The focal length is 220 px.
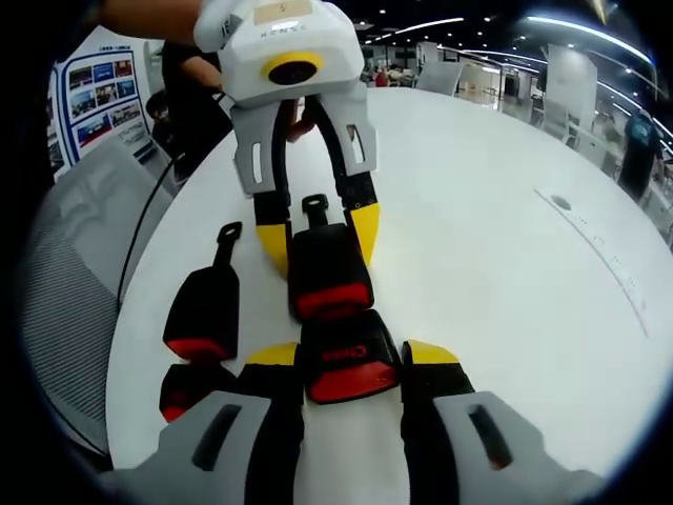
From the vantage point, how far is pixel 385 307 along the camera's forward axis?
0.149 meters

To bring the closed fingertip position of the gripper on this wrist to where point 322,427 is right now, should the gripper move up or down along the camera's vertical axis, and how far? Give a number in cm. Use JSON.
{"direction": "down", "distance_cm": 4.0}

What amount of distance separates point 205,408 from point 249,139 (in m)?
0.145

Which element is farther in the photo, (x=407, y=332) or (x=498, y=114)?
(x=498, y=114)

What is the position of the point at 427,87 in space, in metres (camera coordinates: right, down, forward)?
(0.611, -1.159, 1.229)

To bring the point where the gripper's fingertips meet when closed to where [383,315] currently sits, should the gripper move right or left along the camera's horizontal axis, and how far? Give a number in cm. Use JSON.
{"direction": "right", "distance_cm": 2.3}

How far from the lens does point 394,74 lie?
3.716 meters

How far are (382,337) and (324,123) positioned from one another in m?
0.140

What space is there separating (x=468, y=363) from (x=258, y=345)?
0.461 ft

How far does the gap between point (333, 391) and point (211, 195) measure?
1.131ft

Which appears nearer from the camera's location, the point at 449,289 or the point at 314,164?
the point at 449,289

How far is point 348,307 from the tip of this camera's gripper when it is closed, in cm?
2.6

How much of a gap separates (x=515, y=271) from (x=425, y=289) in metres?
0.091

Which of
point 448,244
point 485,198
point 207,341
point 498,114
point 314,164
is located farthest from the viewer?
point 498,114

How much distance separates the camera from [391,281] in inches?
6.46

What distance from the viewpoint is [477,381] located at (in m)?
0.100

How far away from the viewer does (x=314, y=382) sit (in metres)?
0.095

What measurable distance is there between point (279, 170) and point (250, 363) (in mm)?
118

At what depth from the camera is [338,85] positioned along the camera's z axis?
0.360 ft

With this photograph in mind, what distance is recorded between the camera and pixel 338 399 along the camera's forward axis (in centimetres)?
9.5

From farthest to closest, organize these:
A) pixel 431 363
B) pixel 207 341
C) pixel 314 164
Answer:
pixel 314 164 → pixel 207 341 → pixel 431 363

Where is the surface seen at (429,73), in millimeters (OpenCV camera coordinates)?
(661, -1336, 1223)

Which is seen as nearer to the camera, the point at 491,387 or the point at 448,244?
the point at 491,387

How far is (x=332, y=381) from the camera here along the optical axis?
0.095m

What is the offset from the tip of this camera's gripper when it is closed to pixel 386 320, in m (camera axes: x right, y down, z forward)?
(0.025, -0.012, 0.017)

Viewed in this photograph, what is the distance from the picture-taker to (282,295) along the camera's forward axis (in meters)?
0.165

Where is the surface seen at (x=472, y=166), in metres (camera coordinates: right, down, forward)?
(0.205, -0.127, 0.294)
